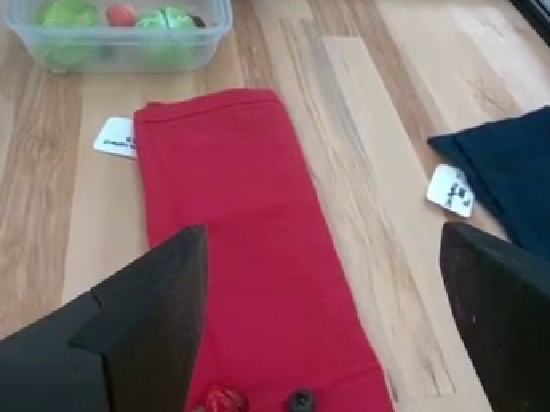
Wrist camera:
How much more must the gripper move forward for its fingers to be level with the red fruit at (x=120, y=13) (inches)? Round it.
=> 14 in
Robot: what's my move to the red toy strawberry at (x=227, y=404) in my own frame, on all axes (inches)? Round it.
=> Left 1 in, down 6 in, forward 4 in
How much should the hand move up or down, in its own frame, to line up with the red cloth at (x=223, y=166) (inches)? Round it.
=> Down 3 in
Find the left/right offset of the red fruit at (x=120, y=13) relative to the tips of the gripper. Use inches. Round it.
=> Left 6 in
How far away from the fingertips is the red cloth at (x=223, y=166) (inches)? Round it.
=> 10 in
